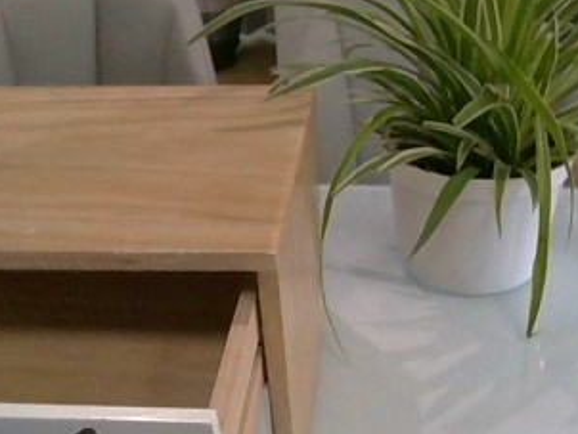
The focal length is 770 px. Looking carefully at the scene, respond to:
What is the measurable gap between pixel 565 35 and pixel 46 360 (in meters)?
0.497

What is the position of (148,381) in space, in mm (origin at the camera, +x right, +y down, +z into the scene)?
(-80, 94, 436)

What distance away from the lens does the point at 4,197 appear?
46.8 cm

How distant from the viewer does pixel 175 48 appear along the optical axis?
4.157 feet

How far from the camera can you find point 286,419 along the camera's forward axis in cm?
45.2

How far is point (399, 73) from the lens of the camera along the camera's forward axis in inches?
25.49

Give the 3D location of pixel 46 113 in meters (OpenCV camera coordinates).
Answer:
(-0.180, -0.076, 0.600)

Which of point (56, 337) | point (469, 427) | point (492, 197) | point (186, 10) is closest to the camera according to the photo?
point (56, 337)

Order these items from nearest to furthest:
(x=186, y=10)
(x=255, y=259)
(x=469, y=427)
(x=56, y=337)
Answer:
1. (x=255, y=259)
2. (x=56, y=337)
3. (x=469, y=427)
4. (x=186, y=10)

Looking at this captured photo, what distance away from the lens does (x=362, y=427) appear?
0.580m

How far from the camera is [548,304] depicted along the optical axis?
0.713 meters

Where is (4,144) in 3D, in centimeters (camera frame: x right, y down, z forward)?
(-19.4, -4.8, 54.8)

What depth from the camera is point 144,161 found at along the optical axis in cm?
50.8

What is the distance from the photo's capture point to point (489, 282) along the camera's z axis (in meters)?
0.705

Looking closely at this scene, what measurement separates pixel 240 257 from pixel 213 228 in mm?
31

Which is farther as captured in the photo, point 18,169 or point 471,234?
point 471,234

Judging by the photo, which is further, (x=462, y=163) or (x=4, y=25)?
(x=4, y=25)

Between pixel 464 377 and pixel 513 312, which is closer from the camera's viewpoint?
pixel 464 377

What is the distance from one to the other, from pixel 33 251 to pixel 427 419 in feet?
1.084

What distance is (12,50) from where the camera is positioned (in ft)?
4.285

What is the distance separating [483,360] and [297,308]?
23.5 cm

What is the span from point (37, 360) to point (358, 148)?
326 millimetres

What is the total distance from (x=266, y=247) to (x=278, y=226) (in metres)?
0.024
